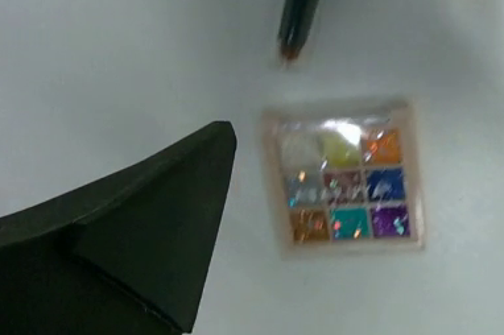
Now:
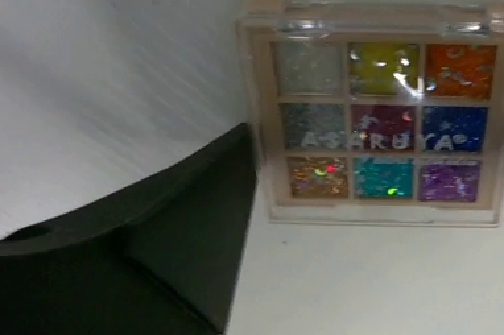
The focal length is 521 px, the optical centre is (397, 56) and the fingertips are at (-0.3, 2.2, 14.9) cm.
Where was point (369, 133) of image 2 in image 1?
[335, 190]
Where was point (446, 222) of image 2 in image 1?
[393, 251]
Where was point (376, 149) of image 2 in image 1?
[341, 201]
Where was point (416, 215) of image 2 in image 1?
[374, 248]
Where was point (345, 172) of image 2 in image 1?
[325, 220]
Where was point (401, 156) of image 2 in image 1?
[358, 205]
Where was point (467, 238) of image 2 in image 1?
[411, 266]
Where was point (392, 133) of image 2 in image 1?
[349, 190]
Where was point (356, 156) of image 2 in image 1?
[331, 208]
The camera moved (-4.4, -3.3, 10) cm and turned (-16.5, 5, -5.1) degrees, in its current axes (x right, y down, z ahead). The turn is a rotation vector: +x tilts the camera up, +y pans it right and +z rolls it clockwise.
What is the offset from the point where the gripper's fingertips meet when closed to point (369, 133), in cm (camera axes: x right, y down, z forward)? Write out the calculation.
Match in image 1: (335, 190)
Lens distortion: small
With the camera's turn undone = (335, 190) rotated by (16.5, -5, 5.1) degrees = (286, 30)
Parallax in y = 30 - 133 = -103 px
Pixels from centre = 30 - 56 = -26 px
Depth = (focal length * move down - pixels from centre * move ahead) / parallax = (521 * (-3.3) - (-26) * 10) / (-103) = (-1719.3 - (-260)) / (-103) = -1459.3 / (-103) = 14.2 cm
Right of the camera = (x - centre x) * depth / focal length = (369 - 397) * 14.2 / 521 = -0.8 cm
Down from the camera = (y - centre y) * depth / focal length = (133 - 56) * 14.2 / 521 = 2.1 cm
From the fingertips = (right, down, depth) - fingertips = (-0.8, 2.1, 14.2) - (-0.3, 2.2, 14.9) = (-0.5, -0.1, -0.7) cm
Between the fingers? yes
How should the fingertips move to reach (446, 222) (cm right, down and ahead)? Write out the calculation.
Match in image 1: (393, 251)
Lens distortion: small
With the camera's turn undone = (393, 251) rotated by (16.5, -5, 5.1) degrees = (339, 90)
Parallax in y = 90 - 222 = -132 px
Pixels from centre = 90 - 56 = 34 px
Depth = (focal length * move down - pixels from centre * move ahead) / parallax = (521 * (-3.3) - 34 * 10) / (-132) = (-1719.3 - 340) / (-132) = -2059.3 / (-132) = 15.6 cm
Right of the camera = (x - centre x) * depth / focal length = (446 - 397) * 15.6 / 521 = 1.5 cm
Down from the camera = (y - centre y) * depth / focal length = (222 - 56) * 15.6 / 521 = 5.0 cm
From the fingertips = (right, down, depth) - fingertips = (1.5, 5.0, 15.6) - (-0.3, 2.2, 14.9) = (1.8, 2.8, 0.7) cm
Between the fingers? no
